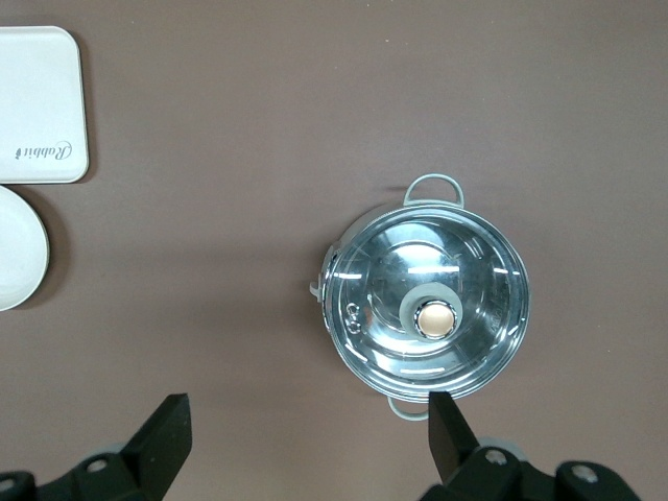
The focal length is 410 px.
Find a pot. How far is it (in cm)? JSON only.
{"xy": [427, 313], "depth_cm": 43.2}
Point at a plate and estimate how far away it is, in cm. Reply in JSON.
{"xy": [16, 251], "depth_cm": 61.1}
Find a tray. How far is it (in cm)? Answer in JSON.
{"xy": [37, 105], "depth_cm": 58.9}
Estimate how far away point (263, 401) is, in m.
0.637
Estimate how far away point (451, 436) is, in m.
0.117
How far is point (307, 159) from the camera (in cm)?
58.9
